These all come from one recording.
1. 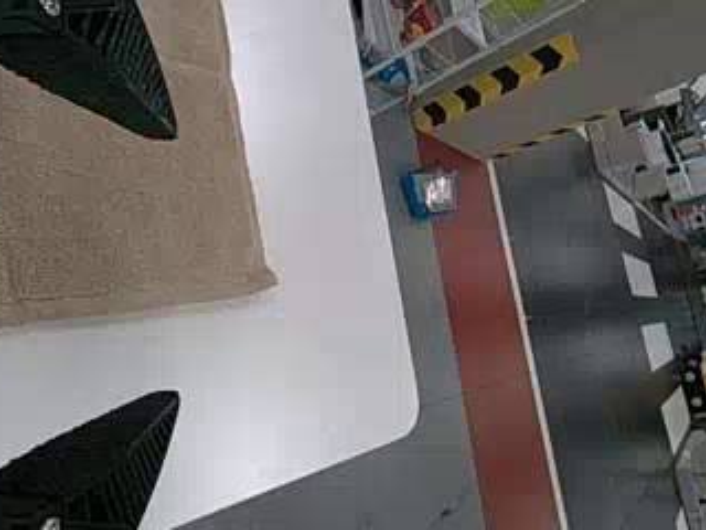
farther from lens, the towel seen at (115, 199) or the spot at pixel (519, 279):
the spot at pixel (519, 279)
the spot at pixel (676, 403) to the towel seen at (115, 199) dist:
7.6 meters
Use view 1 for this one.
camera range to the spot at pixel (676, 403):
6.2 meters
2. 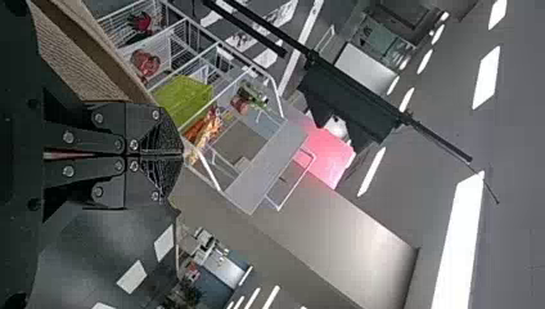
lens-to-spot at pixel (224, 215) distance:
2.1 meters
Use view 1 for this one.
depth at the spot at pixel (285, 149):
0.5 meters
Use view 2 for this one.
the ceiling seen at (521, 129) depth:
2.1 meters
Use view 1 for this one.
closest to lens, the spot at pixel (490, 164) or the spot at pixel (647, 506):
the spot at pixel (490, 164)
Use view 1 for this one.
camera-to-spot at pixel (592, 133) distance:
6.1 meters
